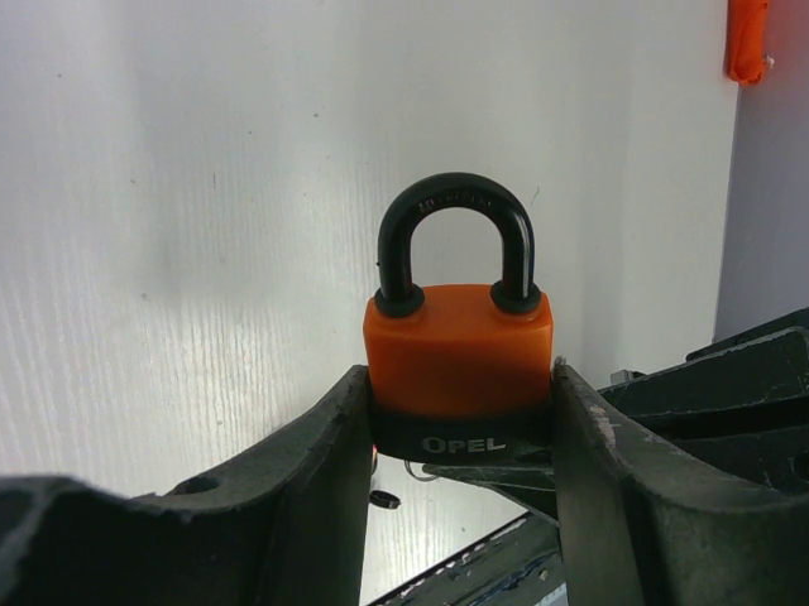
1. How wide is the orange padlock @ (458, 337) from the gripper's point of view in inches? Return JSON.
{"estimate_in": 1.6}
